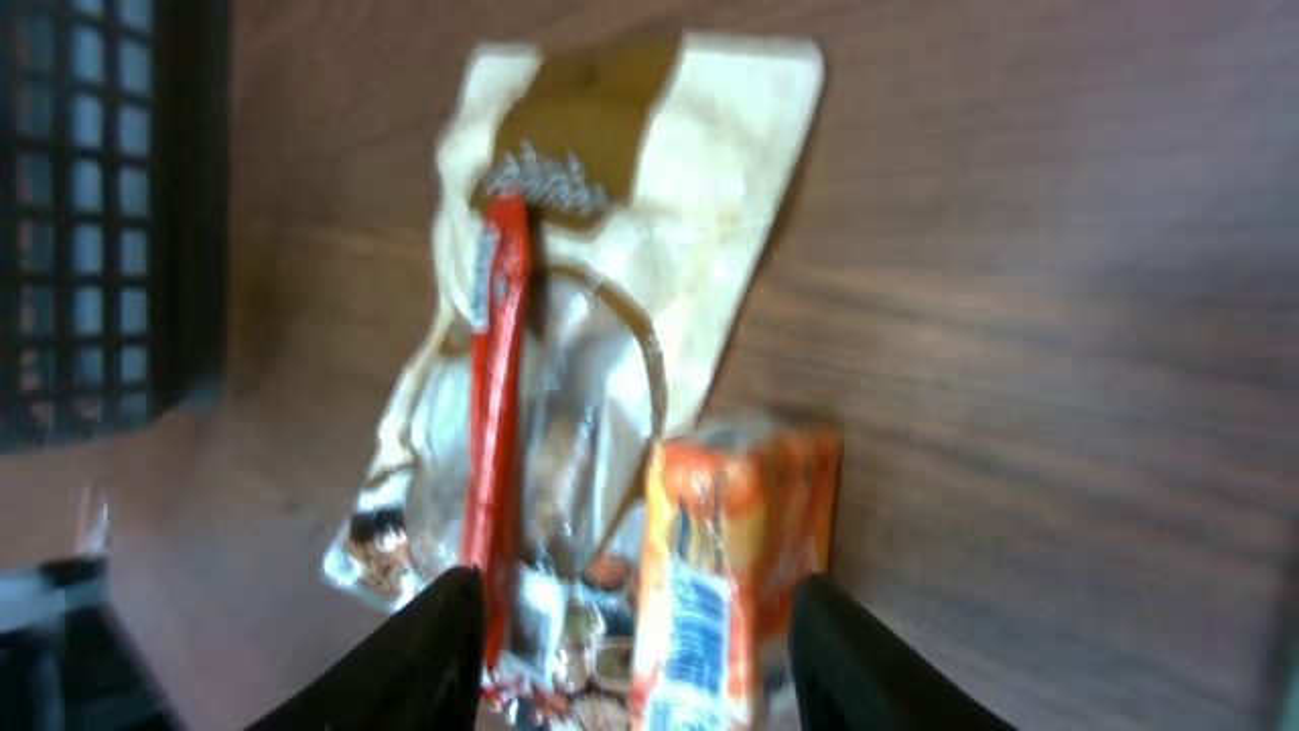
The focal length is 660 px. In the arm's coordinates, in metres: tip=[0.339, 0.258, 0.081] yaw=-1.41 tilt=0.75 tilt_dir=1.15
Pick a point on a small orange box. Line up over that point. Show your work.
Small orange box: pixel (741, 478)
Where the gripper would land: (868, 488)
Offset right in the picture: about -0.009 m
Offset up in the picture: about 0.009 m
Picture right, in the arm's axes = (cos(yaw), sin(yaw)) = (cos(-1.41), sin(-1.41)) = (0.160, -0.987)
Picture up, in the arm's axes = (-sin(yaw), cos(yaw)) = (0.987, 0.160)
Move = offset right * picture right + offset up * picture up = -0.009 * (0.160, -0.987) + 0.009 * (0.987, 0.160) = (0.007, 0.010) m
New position = tip + move = (0.339, 0.258) + (0.007, 0.010) = (0.346, 0.268) m
Distance to move = sqrt(0.007^2 + 0.010^2) = 0.012 m
Lined up already (within 0.02 m)? 0.012 < 0.02, so yes
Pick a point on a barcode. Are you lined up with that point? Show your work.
Barcode: pixel (480, 315)
Where the gripper would land: (868, 488)
Offset right in the picture: about -0.109 m
Offset up in the picture: about 0.044 m
Picture right, in the arm's axes = (cos(yaw), sin(yaw)) = (cos(-1.41), sin(-1.41)) = (0.160, -0.987)
Picture up, in the arm's axes = (-sin(yaw), cos(yaw)) = (0.987, 0.160)
Move = offset right * picture right + offset up * picture up = -0.109 * (0.160, -0.987) + 0.044 * (0.987, 0.160) = (0.026, 0.115) m
New position = tip + move = (0.339, 0.258) + (0.026, 0.115) = (0.365, 0.373) m
Distance to move = sqrt(0.026^2 + 0.115^2) = 0.118 m
Lined up (within 0.02 m)? 0.118 >= 0.02, so no
